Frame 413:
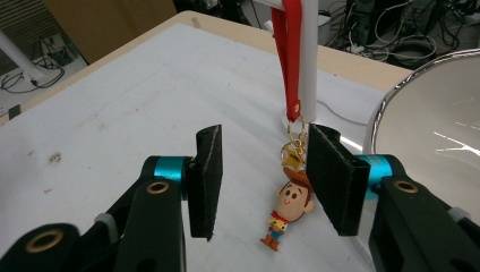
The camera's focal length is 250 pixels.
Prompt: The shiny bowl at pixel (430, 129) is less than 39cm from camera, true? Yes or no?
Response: Yes

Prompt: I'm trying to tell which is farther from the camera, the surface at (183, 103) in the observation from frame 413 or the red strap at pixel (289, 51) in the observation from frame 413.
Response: The surface at (183, 103) in the observation from frame 413 is further.

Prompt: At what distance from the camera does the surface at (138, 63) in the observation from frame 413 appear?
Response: That's 46.5cm.

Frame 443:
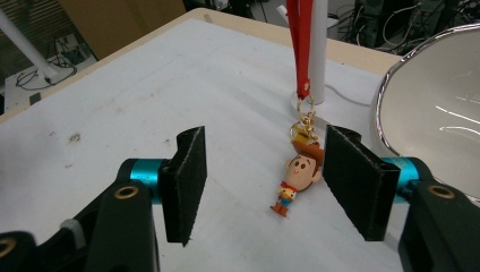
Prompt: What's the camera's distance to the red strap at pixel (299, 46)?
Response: About 21.4cm from the camera.

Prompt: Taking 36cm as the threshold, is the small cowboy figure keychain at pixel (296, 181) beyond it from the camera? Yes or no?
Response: No

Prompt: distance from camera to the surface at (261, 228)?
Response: Around 21.3cm.

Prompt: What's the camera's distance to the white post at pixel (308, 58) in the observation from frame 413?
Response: Around 21.1cm.

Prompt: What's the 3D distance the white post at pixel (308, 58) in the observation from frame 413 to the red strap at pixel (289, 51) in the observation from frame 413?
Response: Roughly 3.3cm.

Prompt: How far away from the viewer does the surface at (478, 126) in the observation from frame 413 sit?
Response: 18.0cm, roughly.

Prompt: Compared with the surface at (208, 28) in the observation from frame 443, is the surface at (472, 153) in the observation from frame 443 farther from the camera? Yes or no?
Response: No

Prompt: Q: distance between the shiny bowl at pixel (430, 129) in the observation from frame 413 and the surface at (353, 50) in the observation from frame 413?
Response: Looks like 137.9cm.

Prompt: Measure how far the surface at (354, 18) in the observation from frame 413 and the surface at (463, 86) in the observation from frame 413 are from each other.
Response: Around 143.8cm.

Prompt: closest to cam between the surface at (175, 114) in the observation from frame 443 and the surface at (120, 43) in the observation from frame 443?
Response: The surface at (175, 114) in the observation from frame 443.

